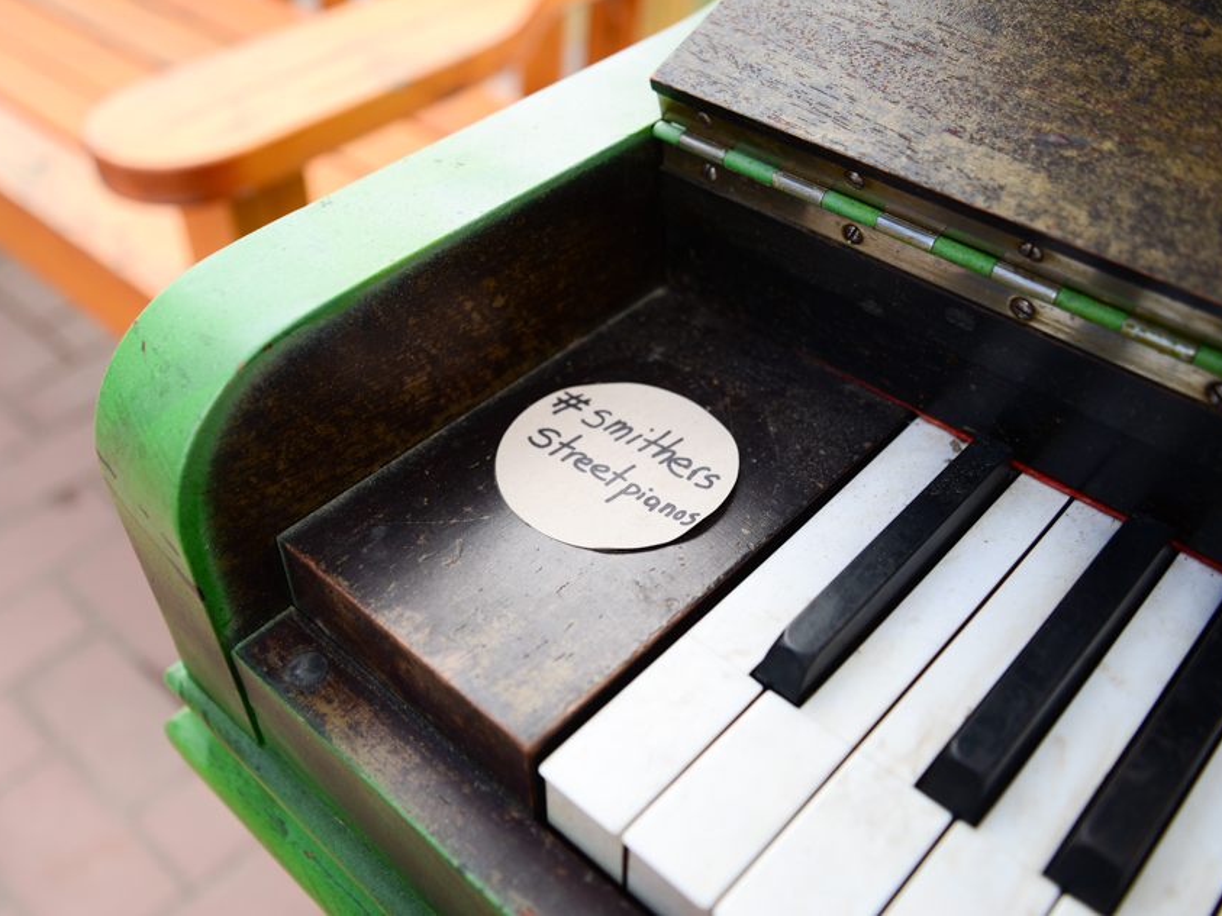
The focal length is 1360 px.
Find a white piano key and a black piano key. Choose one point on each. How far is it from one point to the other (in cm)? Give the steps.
White piano key: pixel (1103, 715), depth: about 33.3 cm
Black piano key: pixel (1047, 671), depth: about 33.2 cm
Offset in the image plane: about 1.8 cm
Depth offset = 33.3 - 33.2 = 0.1 cm
Total distance = sqrt(offset in the image plane^2 + depth offset^2) = sqrt(1.8^2 + 0.1^2) = 1.8 cm
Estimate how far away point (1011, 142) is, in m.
0.342
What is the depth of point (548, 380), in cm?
41.9
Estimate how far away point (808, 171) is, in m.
0.373
